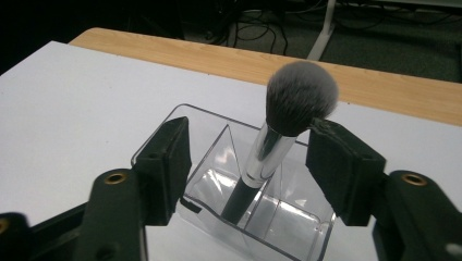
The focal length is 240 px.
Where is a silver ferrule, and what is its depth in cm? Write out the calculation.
Position in the image: (271, 146)
Opposite edges: (251, 151), (279, 165)
Apparent size = √((279 − 251)² + (165 − 151)²) = 31 px
Actual size ≈ 1.9 cm
Depth = focal length × actual size / apparent size = 240 × 1.9 / 31 = 14.7 cm
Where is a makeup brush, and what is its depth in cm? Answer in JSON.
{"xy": [302, 92], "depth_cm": 10.8}
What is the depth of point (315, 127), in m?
0.096
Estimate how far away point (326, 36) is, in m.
1.464
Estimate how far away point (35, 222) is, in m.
0.251
